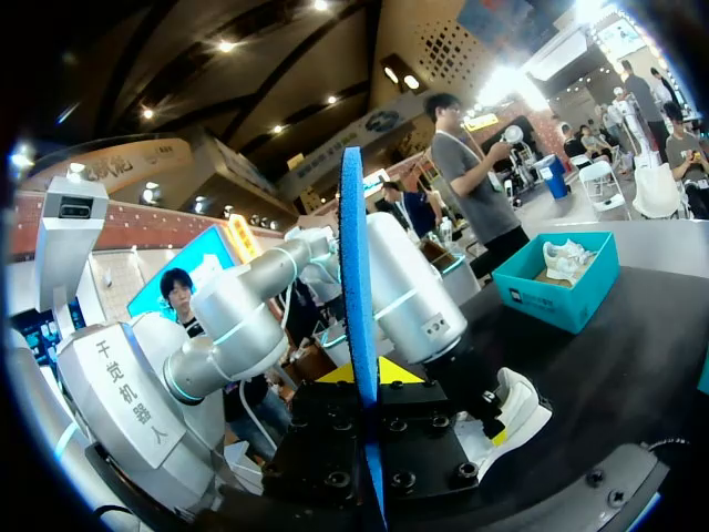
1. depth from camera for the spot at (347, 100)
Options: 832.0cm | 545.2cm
545.2cm
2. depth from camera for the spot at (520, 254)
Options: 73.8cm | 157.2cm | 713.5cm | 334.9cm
73.8cm
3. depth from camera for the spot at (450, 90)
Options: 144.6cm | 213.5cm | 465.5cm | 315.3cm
465.5cm
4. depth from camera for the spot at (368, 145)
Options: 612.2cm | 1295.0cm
612.2cm
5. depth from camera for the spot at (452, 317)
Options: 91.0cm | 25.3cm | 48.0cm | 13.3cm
25.3cm
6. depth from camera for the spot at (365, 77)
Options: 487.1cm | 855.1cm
487.1cm
